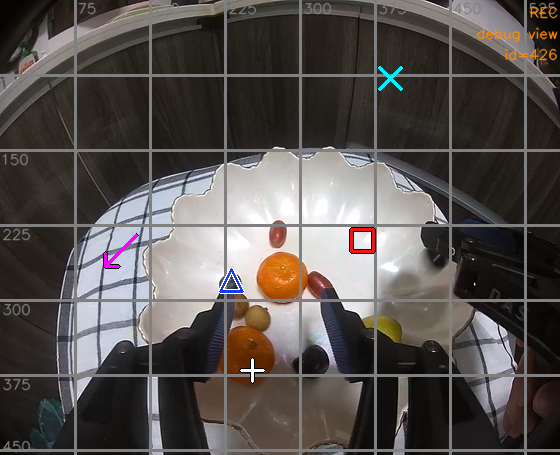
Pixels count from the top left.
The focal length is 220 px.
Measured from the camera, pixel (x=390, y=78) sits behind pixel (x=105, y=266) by 69 mm.
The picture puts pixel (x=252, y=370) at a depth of 133 mm.
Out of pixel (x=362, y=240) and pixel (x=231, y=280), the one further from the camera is pixel (x=362, y=240).
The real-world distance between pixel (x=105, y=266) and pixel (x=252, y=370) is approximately 244 mm.
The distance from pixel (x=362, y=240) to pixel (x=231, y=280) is 149 mm.
